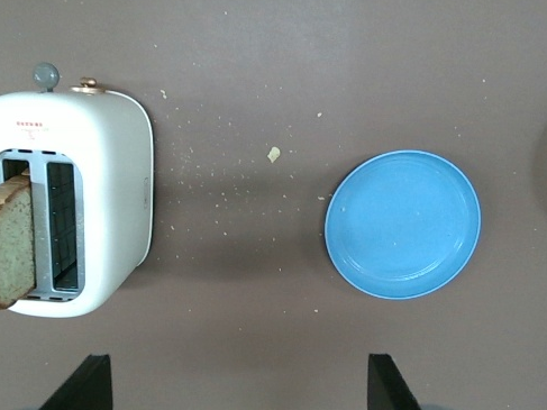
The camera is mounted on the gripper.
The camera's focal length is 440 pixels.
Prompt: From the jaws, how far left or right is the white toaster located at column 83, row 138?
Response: Left by 158 mm

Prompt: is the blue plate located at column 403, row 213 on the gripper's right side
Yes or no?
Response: Yes

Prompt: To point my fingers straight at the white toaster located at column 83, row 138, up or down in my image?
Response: Up

